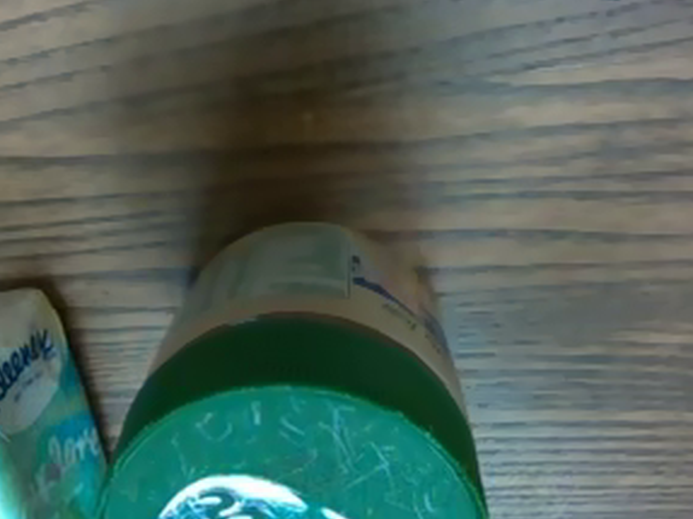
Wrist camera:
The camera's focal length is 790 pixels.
Tell me how far into the scene point (136, 6) sits, measured from the camera.
Options: 5 centimetres | 35 centimetres | 18 centimetres | 9 centimetres
18 centimetres
how far apart point (78, 162) and point (228, 483)
Options: 5 centimetres | 10 centimetres | 47 centimetres | 22 centimetres
10 centimetres
Give me the direct distance from point (136, 6) to point (513, 211).
Options: 7 centimetres | 5 centimetres | 10 centimetres
10 centimetres
